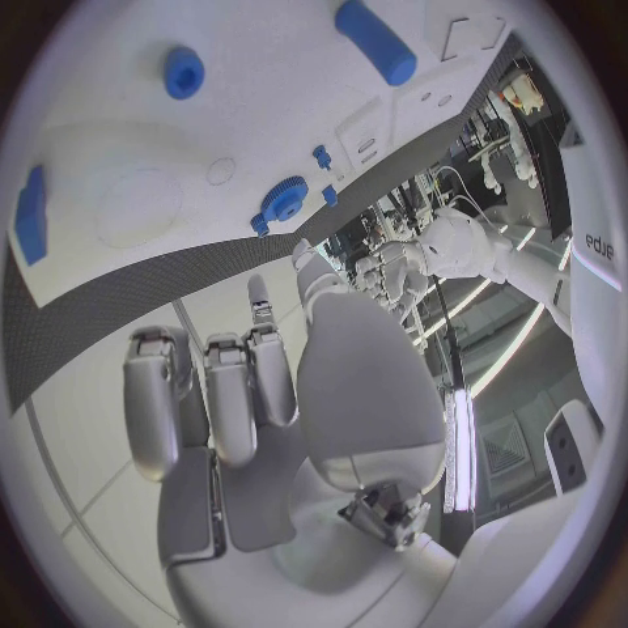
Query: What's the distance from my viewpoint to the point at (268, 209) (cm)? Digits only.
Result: 18.6
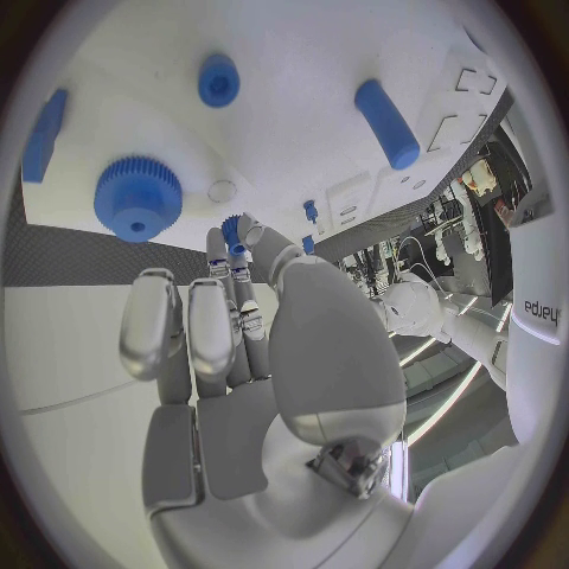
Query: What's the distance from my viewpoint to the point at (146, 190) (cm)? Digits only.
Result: 6.8
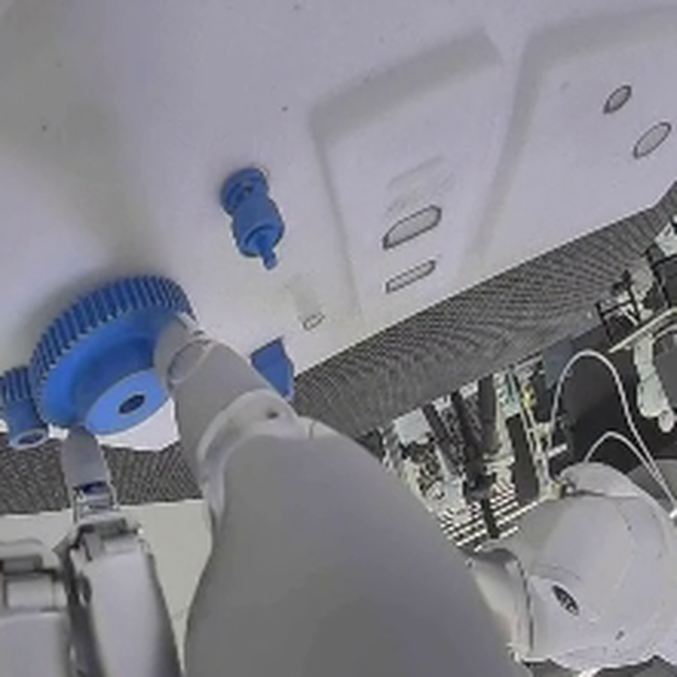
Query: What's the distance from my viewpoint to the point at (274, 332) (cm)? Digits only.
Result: 20.7
